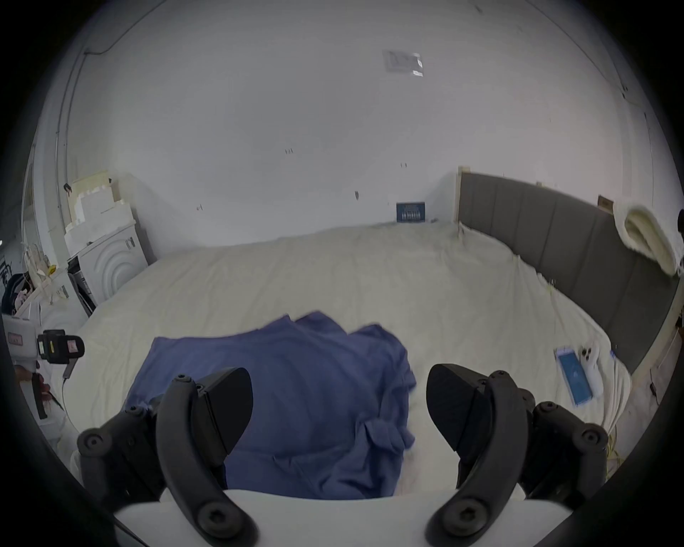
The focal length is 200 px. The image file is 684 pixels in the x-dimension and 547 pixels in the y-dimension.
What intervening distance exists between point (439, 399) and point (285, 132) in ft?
3.892

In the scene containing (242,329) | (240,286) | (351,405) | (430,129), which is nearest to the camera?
(351,405)

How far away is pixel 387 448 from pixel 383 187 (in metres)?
1.116

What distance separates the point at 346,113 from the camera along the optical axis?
0.838 meters

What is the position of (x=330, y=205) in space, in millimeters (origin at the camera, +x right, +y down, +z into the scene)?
(-67, -380, 1085)

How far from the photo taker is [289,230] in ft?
3.744

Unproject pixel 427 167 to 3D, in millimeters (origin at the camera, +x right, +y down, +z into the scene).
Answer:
(480, -603, 983)

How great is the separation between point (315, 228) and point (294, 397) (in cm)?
97.2

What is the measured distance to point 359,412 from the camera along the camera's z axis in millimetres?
263

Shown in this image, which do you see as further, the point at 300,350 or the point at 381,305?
the point at 381,305

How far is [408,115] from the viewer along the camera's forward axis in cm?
83.7

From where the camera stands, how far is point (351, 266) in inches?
26.91

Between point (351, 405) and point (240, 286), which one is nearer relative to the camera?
point (351, 405)

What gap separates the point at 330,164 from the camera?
0.976m

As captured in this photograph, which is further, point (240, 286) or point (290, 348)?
point (240, 286)

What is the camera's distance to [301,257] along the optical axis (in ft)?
2.623

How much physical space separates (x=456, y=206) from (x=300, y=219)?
0.918 m

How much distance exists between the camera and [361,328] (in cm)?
41.4

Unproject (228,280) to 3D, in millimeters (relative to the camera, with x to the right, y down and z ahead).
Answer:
(-431, 23, 690)

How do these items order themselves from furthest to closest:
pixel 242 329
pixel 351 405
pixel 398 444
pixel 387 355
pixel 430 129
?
pixel 430 129 > pixel 242 329 > pixel 387 355 > pixel 351 405 > pixel 398 444

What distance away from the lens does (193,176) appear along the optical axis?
3.070 ft

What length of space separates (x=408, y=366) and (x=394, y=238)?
64.1cm

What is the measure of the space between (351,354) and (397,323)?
0.452ft
